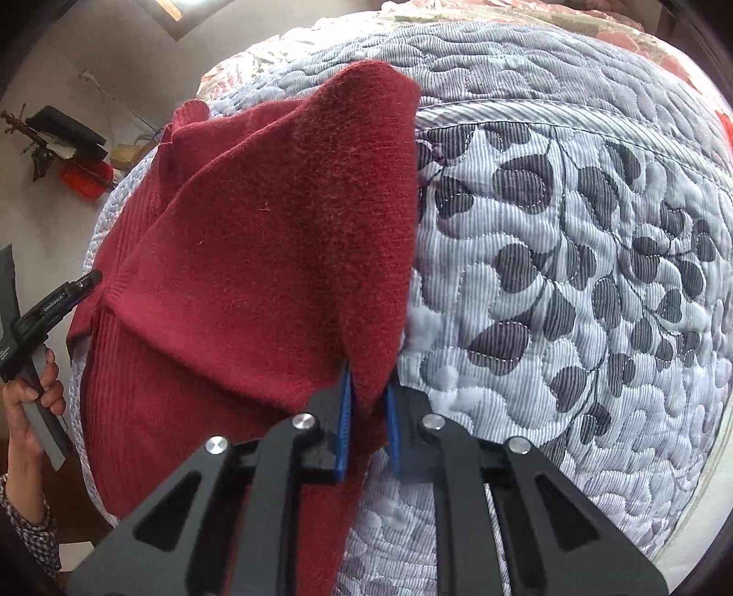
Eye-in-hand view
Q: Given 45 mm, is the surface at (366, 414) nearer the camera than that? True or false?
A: false
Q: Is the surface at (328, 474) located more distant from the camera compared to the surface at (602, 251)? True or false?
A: false
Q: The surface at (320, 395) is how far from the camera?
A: It's about 89 mm away.
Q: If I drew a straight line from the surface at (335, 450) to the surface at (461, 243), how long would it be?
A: It comes to 87 mm.
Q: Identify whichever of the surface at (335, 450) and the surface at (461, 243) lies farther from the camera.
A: I'd go with the surface at (461, 243).
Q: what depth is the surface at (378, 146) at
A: The depth is 90 mm.
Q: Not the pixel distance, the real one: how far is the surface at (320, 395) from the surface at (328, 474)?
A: About 29 mm, straight-line.
